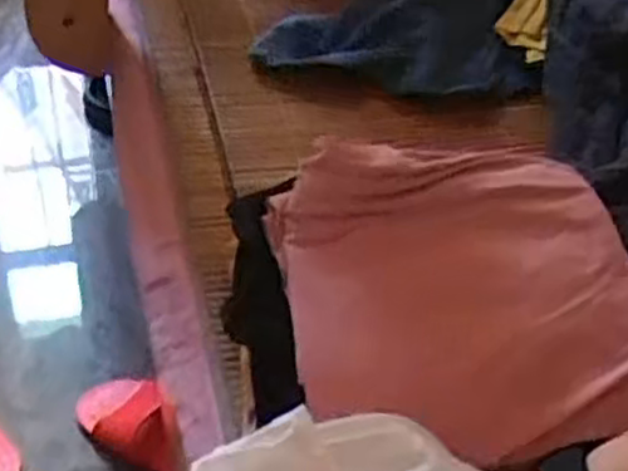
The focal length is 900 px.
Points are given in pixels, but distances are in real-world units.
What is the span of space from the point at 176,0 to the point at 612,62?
18.77 inches

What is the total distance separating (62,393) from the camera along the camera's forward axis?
1.099 meters

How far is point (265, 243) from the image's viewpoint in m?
0.656

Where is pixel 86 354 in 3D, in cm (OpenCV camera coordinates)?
(-28.6, 14.8, 114.4)

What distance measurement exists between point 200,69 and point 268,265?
33.2 cm

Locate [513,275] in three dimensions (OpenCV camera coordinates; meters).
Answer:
(0.141, 0.028, 0.643)

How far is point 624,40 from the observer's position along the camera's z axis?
3.098 feet

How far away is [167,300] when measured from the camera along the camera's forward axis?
745mm

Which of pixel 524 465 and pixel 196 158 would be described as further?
pixel 196 158

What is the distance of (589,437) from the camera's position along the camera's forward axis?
24.25 inches

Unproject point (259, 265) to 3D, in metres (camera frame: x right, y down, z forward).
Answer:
(-0.039, 0.021, 0.650)

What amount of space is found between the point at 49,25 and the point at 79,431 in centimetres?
46.1

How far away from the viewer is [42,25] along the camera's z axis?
99.3 centimetres

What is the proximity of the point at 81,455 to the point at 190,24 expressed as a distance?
494 mm

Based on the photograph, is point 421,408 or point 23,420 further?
point 23,420

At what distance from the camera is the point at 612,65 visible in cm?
95.0

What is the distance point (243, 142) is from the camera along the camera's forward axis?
2.802 feet

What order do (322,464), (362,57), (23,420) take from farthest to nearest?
1. (23,420)
2. (362,57)
3. (322,464)

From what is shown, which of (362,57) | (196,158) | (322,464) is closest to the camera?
(322,464)

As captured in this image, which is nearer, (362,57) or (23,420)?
(362,57)

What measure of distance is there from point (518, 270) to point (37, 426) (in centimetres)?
65.5

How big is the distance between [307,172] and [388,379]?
0.151 meters

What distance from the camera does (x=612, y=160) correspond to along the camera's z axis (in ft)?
2.742
